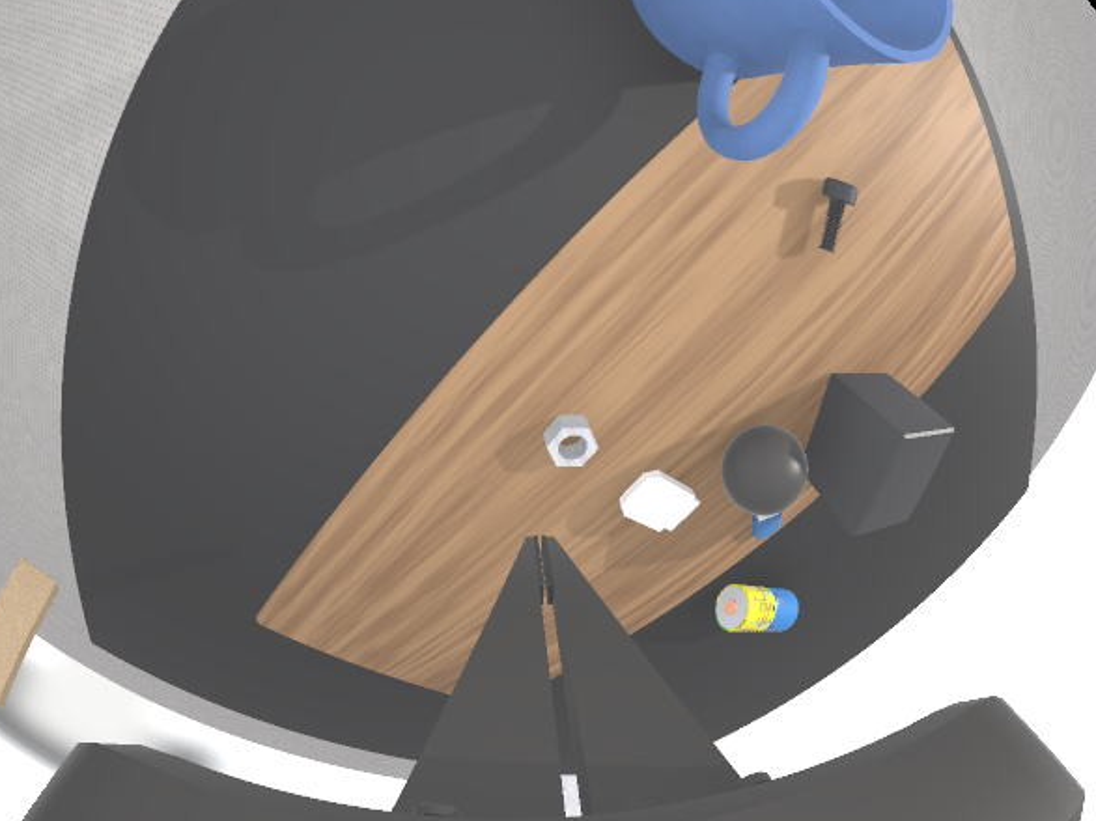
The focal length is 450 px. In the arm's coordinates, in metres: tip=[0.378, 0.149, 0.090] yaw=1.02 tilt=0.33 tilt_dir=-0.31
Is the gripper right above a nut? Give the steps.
Nut: pixel (574, 450)
Spot straight below the gripper: (517, 424)
Offset right in the picture ≈ 0.025 m
Offset up in the picture ≈ -0.012 m
Picture right, in the arm's axes = (cos(yaw), sin(yaw)) = (cos(1.02), sin(1.02)) = (0.523, 0.852)
Picture up, in the arm's axes = (-sin(yaw), cos(yaw)) = (-0.852, 0.523)
Move = offset right · picture right + offset up · picture up = 0.025 · (0.523, 0.852) + (-0.012) · (-0.852, 0.523) = (0.023, 0.015) m
Goal = tip + move = (0.378, 0.149) + (0.023, 0.015) = (0.401, 0.164) m
Length of the move = √(0.023² + 0.015²) = 0.027 m
Lined up (within 0.02 m)? 0.027 ≥ 0.02, so no
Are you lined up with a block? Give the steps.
Block: pixel (872, 450)
Spot straight below the gripper: (517, 424)
Offset right in the picture ≈ 0.158 m
Offset up in the picture ≈ 0.009 m (as if seen from straight overhead; perspective puts the point's pixel below the landing spot)
Picture right, in the arm's axes = (cos(yaw), sin(yaw)) = (cos(1.02), sin(1.02)) = (0.523, 0.852)
Picture up, in the arm's axes = (-sin(yaw), cos(yaw)) = (-0.852, 0.523)
Move = offset right · picture right + offset up · picture up = 0.158 · (0.523, 0.852) + 0.009 · (-0.852, 0.523) = (0.075, 0.139) m
Goal = tip + move = (0.378, 0.149) + (0.075, 0.139) = (0.453, 0.288) m
Length of the move = √(0.075² + 0.139²) = 0.158 m
Lined up (within 0.02 m)? 0.158 ≥ 0.02, so no
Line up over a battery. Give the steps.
Battery: pixel (755, 609)
Spot straight below the gripper: (517, 424)
Offset right in the picture ≈ 0.159 m
Offset up in the picture ≈ -0.132 m
Picture right, in the arm's axes = (cos(yaw), sin(yaw)) = (cos(1.02), sin(1.02)) = (0.523, 0.852)
Picture up, in the arm's axes = (-sin(yaw), cos(yaw)) = (-0.852, 0.523)
Move = offset right · picture right + offset up · picture up = 0.159 · (0.523, 0.852) + (-0.132) · (-0.852, 0.523) = (0.196, 0.066) m
Goal = tip + move = (0.378, 0.149) + (0.196, 0.066) = (0.574, 0.215) m
Length of the move = √(0.196² + 0.066²) = 0.207 m
Lined up already (within 0.02 m)? 0.207 ≥ 0.02, so no
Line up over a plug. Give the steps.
Plug: pixel (658, 500)
Spot straight below the gripper: (517, 424)
Offset right in the picture ≈ 0.069 m
Offset up in the picture ≈ -0.042 m
Picture right, in the arm's axes = (cos(yaw), sin(yaw)) = (cos(1.02), sin(1.02)) = (0.523, 0.852)
Picture up, in the arm's axes = (-sin(yaw), cos(yaw)) = (-0.852, 0.523)
Move = offset right · picture right + offset up · picture up = 0.069 · (0.523, 0.852) + (-0.042) · (-0.852, 0.523) = (0.072, 0.037) m
Goal = tip + move = (0.378, 0.149) + (0.072, 0.037) = (0.450, 0.186) m
Length of the move = √(0.072² + 0.037²) = 0.081 m
Lined up already (within 0.02 m)? 0.081 ≥ 0.02, so no
